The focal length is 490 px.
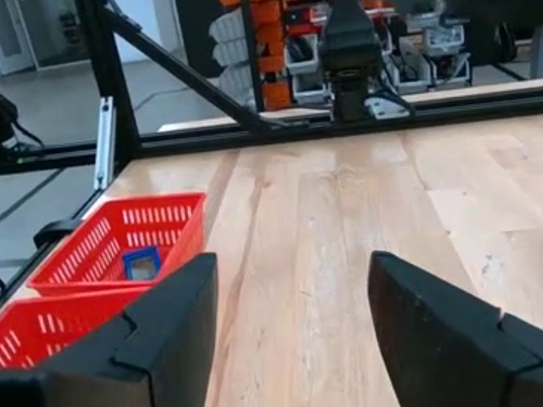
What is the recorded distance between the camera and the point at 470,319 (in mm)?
74

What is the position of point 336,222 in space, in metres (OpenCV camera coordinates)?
(0.066, 0.020, 0.503)

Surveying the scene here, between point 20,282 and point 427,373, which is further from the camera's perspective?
point 20,282

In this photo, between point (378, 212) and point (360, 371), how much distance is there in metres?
0.220

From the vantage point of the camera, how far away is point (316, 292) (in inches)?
15.84

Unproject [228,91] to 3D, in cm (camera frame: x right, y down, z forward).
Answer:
(-25.5, -66.3, 284.4)

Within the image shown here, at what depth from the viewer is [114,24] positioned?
26.63 inches

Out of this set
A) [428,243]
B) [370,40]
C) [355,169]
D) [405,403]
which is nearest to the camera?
[405,403]

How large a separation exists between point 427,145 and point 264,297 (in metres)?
0.363

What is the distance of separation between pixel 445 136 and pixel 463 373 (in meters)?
0.651

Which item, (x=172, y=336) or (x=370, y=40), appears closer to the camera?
(x=172, y=336)

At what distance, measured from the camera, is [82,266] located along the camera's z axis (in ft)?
1.414

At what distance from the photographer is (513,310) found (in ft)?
1.161

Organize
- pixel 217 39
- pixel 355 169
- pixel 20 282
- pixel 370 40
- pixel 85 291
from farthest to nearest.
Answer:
pixel 217 39
pixel 370 40
pixel 355 169
pixel 20 282
pixel 85 291

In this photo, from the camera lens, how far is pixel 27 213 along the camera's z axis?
104.95 inches

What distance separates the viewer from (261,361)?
0.341 metres

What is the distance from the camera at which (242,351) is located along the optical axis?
1.155 feet

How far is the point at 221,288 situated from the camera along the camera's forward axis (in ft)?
1.398

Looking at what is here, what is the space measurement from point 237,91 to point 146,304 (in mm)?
2821

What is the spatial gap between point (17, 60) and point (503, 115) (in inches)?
209.97

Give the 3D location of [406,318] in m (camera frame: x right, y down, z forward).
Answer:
(0.024, 0.020, 0.088)

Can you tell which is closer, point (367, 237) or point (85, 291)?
point (85, 291)

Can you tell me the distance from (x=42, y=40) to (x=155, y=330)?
5678 millimetres
